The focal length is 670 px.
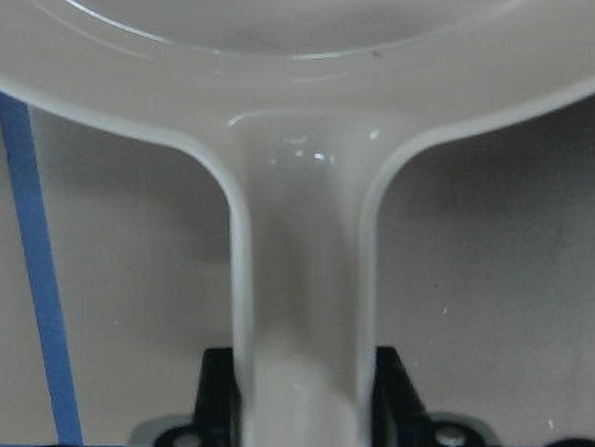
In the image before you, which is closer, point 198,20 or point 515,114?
point 515,114

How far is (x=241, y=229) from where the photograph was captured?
14.4 cm

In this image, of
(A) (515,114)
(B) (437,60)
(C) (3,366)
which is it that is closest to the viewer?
(A) (515,114)

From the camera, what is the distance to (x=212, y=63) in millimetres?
179

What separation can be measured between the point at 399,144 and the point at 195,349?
13.0 cm

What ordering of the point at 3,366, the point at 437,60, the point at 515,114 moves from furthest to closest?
the point at 3,366 > the point at 437,60 > the point at 515,114

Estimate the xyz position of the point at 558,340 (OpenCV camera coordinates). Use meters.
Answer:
(0.091, 0.041, 0.238)

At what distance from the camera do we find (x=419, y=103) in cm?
15.1

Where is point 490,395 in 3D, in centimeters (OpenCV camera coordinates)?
(7.0, 6.2, 24.7)

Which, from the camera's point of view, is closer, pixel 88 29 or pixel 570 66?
pixel 570 66

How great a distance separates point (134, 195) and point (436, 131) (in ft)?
0.372

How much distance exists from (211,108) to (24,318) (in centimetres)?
12.5

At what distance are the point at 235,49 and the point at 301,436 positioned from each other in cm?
10.3

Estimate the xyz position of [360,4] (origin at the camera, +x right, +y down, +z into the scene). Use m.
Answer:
(0.017, -0.059, 0.180)

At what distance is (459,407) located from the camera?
9.79 inches

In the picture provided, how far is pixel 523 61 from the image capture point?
0.510ft

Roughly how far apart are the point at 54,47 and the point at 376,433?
0.116 metres

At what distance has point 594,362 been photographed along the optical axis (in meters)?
0.242

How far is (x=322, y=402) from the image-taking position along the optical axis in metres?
0.152

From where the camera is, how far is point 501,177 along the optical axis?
8.47 inches

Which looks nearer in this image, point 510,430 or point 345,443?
point 345,443

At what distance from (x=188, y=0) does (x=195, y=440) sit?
119 mm

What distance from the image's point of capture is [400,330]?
0.236m
